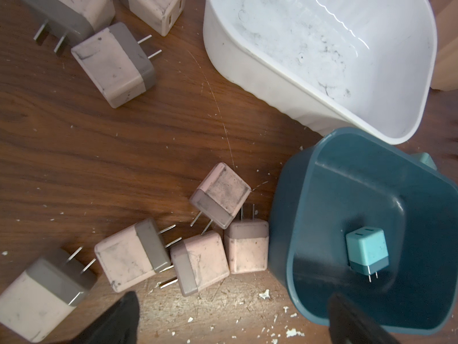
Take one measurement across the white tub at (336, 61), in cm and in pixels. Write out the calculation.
Actual size ≈ 22.9 cm
Opposite edges: (219, 72), (432, 72)
Size in pixels = 432 − 219 = 213 px
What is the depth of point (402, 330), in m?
0.193
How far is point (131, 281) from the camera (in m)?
0.150
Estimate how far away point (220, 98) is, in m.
0.200
